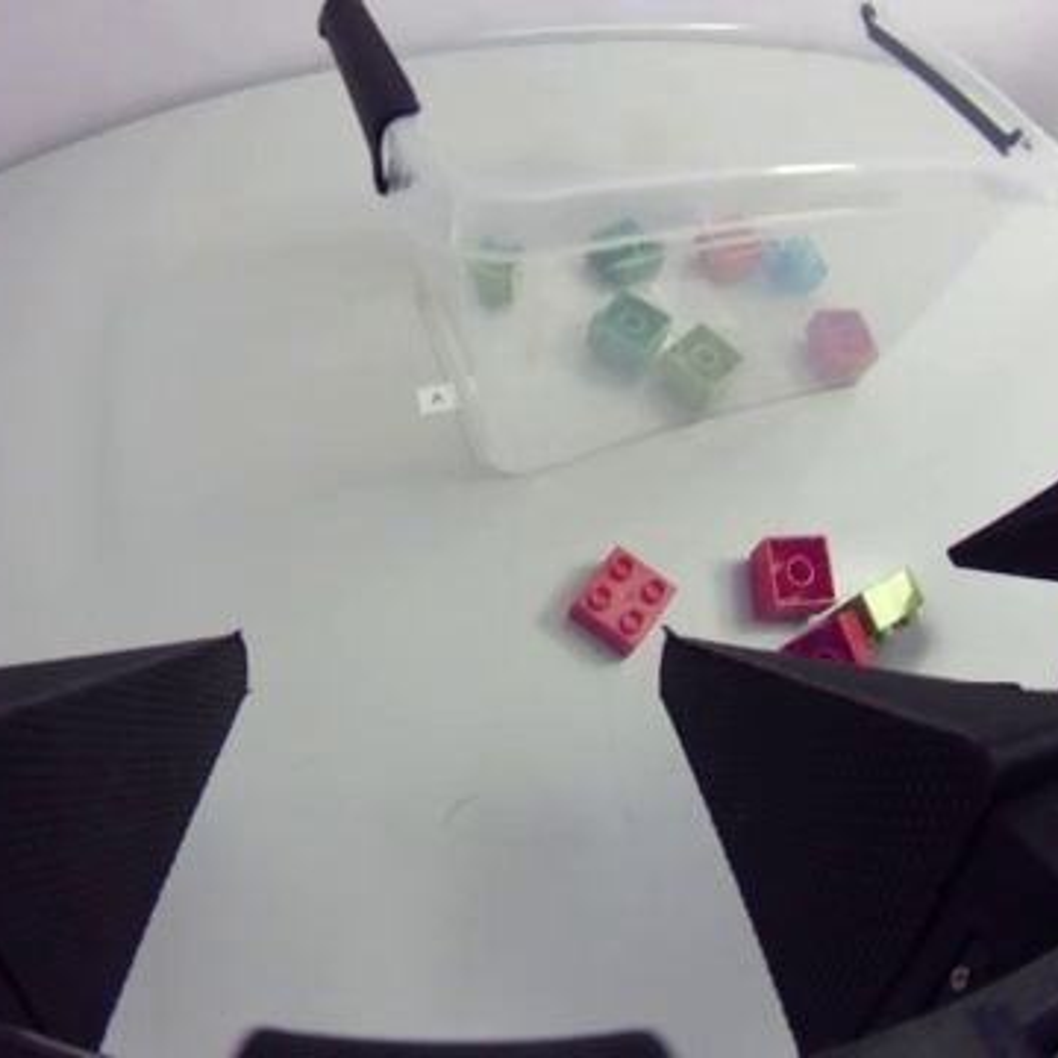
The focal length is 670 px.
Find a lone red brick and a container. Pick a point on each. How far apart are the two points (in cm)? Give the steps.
Lone red brick: pixel (624, 598), depth ≈ 25.6 cm
Container: pixel (509, 412), depth ≈ 25.0 cm
Difference in the image plane ≈ 8.6 cm
Depth difference = 25.6 - 25.0 = 0.6 cm
Total distance = √(difference in the image plane² + depth difference²) = √(8.6² + 0.6²) = 8.6 cm
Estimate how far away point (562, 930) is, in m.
0.213
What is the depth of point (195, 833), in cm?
23.4
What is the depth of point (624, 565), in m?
0.263
